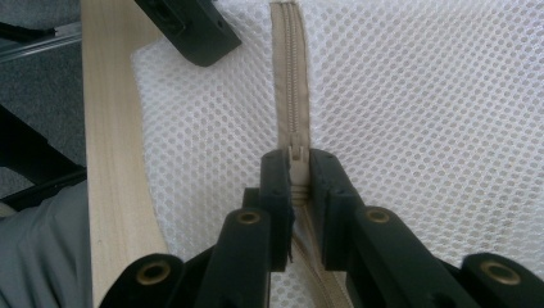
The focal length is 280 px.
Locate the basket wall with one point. I don't see any basket wall in this image.
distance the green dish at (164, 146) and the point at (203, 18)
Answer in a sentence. I don't see the green dish anywhere in the frame.
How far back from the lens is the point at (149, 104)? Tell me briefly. 0.134m or so.
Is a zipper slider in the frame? yep
